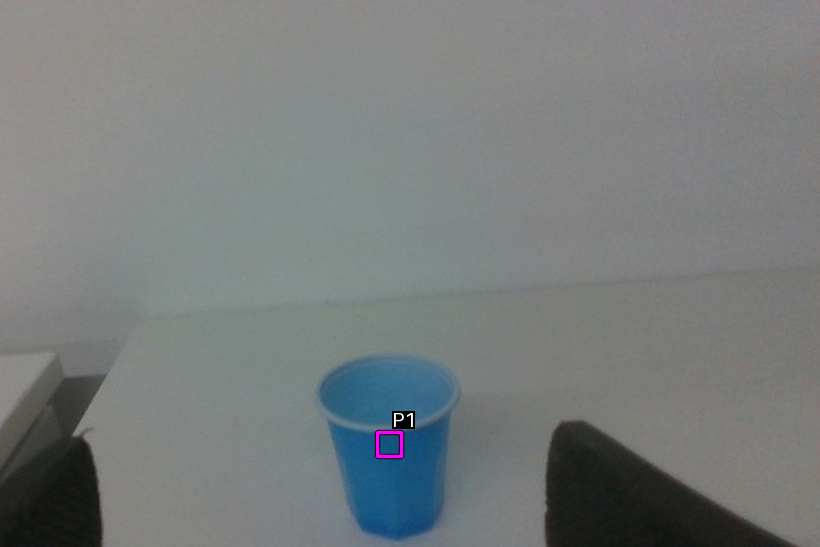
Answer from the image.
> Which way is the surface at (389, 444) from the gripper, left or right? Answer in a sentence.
The lateral correction needed for the surface at (389, 444) is to the right.
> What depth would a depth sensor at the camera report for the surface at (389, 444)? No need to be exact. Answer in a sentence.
From the lens, the surface at (389, 444) is about 339 millimeters away.
